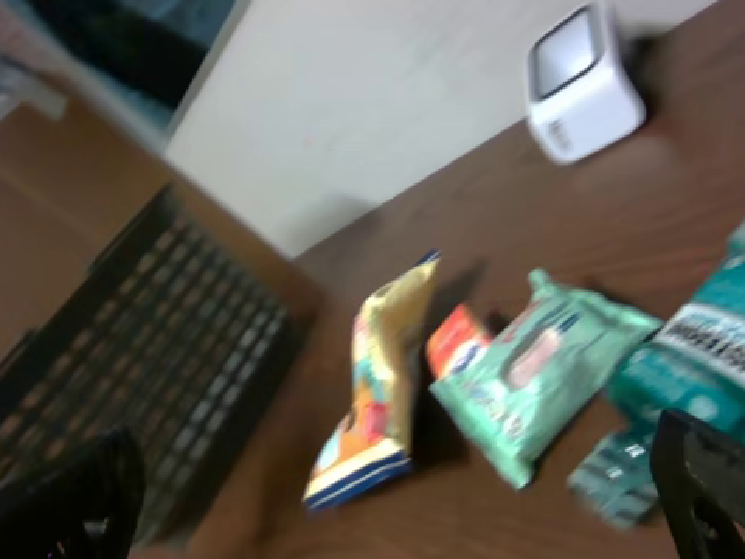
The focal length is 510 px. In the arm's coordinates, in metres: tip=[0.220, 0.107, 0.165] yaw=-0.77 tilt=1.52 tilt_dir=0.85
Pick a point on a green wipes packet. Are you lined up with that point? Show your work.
Green wipes packet: pixel (511, 398)
Spot straight below the gripper: below the picture
Offset right in the picture ≈ -0.040 m
Offset up in the picture ≈ 0.156 m
Picture right, in the arm's axes = (cos(yaw), sin(yaw)) = (cos(-0.77), sin(-0.77)) = (0.718, -0.696)
Picture up, in the arm's axes = (-sin(yaw), cos(yaw)) = (0.696, 0.718)
Move = offset right * picture right + offset up * picture up = -0.040 * (0.718, -0.696) + 0.156 * (0.696, 0.718) = (0.080, 0.140) m
Target = tip + move = (0.220, 0.107) + (0.080, 0.140) = (0.300, 0.247) m
Distance to move = sqrt(0.080^2 + 0.140^2) = 0.161 m
Lined up (within 0.02 m)? 0.161 >= 0.02, so no
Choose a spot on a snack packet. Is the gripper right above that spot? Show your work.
Snack packet: pixel (363, 458)
Spot straight below the gripper: below the picture
Offset right in the picture ≈ -0.149 m
Offset up in the picture ≈ 0.171 m
Picture right, in the arm's axes = (cos(yaw), sin(yaw)) = (cos(-0.77), sin(-0.77)) = (0.718, -0.696)
Picture up, in the arm's axes = (-sin(yaw), cos(yaw)) = (0.696, 0.718)
Move = offset right * picture right + offset up * picture up = -0.149 * (0.718, -0.696) + 0.171 * (0.696, 0.718) = (0.012, 0.226) m
Target = tip + move = (0.220, 0.107) + (0.012, 0.226) = (0.232, 0.333) m
Distance to move = sqrt(0.012^2 + 0.226^2) = 0.226 m
Lined up (within 0.02 m)? 0.226 >= 0.02, so no
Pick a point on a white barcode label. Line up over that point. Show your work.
White barcode label: pixel (725, 340)
Spot straight below the gripper: below the picture
Offset right in the picture ≈ 0.064 m
Offset up in the picture ≈ 0.112 m
Picture right, in the arm's axes = (cos(yaw), sin(yaw)) = (cos(-0.77), sin(-0.77)) = (0.718, -0.696)
Picture up, in the arm's axes = (-sin(yaw), cos(yaw)) = (0.696, 0.718)
Move = offset right * picture right + offset up * picture up = 0.064 * (0.718, -0.696) + 0.112 * (0.696, 0.718) = (0.124, 0.036) m
Target = tip + move = (0.220, 0.107) + (0.124, 0.036) = (0.344, 0.143) m
Distance to move = sqrt(0.124^2 + 0.036^2) = 0.129 m
Lined up to begin with (within 0.02 m)? 0.129 >= 0.02, so no
